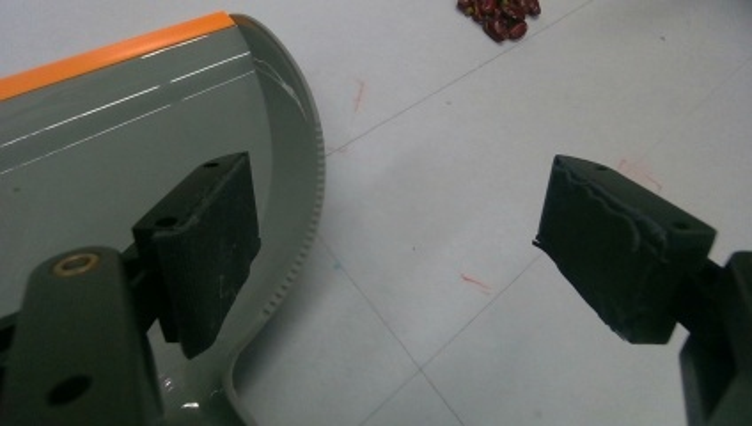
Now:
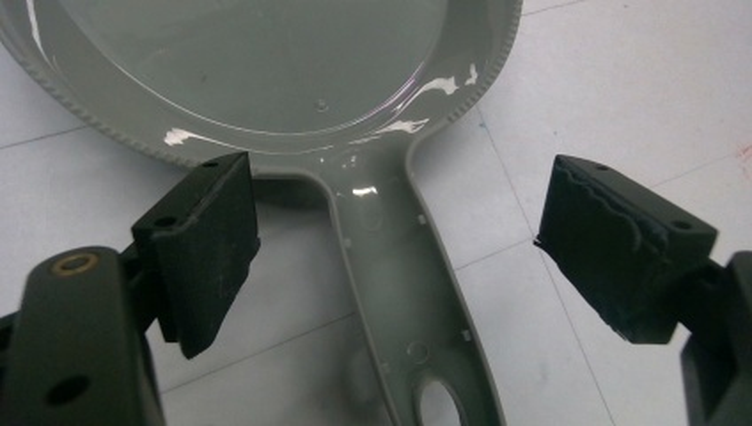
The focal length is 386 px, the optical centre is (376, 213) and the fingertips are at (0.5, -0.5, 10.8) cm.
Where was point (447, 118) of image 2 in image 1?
[276, 295]
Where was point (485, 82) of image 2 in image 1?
[309, 224]
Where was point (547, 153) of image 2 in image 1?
[410, 273]
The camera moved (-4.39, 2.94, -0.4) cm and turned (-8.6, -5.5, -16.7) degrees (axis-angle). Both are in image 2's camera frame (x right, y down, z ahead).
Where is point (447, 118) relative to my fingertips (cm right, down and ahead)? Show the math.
Same point in image 1: (276, 295)
Lens distortion: small
With the camera's turn undone = (276, 295) rotated by (8.6, 5.5, 16.7) degrees = (305, 210)
Parallax in x = 305 − 447 = -142 px
Pixels from centre = 305 − 376 = -71 px
Depth = (focal length × move right − pixels from centre × move ahead) ÷ parallax = (386 × (-4.39) − (-71) × (-0.4)) ÷ (-142) = (-1694.54 − 28.4) ÷ (-142) = -1722.94 ÷ (-142) = 12.1 cm
Right of the camera = (x − centre x) × depth ÷ focal length = (447 − 376) × 12.1 ÷ 386 = 2.2 cm
Down from the camera = (y − centre y) × depth ÷ focal length = (118 − 213) × 12.1 ÷ 386 = -3.0 cm
From the fingertips = (right, down, depth) − fingertips = (2.2, -3.0, 12.1) − (0.5, -0.5, 10.8) = (1.7, -2.5, 1.3) cm
Between the fingers? no
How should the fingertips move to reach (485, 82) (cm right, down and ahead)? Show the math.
Same point in image 1: (309, 224)
Lens distortion: small
With the camera's turn undone = (309, 224) rotated by (8.6, 5.5, 16.7) degrees = (354, 152)
Parallax in x = 354 − 485 = -131 px
Pixels from centre = 354 − 376 = -22 px
Depth = (focal length × move right − pixels from centre × move ahead) ÷ parallax = (386 × (-4.39) − (-22) × (-0.4)) ÷ (-131) = (-1694.54 − 8.8) ÷ (-131) = -1703.34 ÷ (-131) = 13.0 cm
Right of the camera = (x − centre x) × depth ÷ focal length = (485 − 376) × 13.0 ÷ 386 = 3.7 cm
Down from the camera = (y − centre y) × depth ÷ focal length = (82 − 213) × 13.0 ÷ 386 = -4.4 cm
From the fingertips = (right, down, depth) − fingertips = (3.7, -4.4, 13.0) − (0.5, -0.5, 10.8) = (3.2, -3.9, 2.2) cm
Between the fingers? no
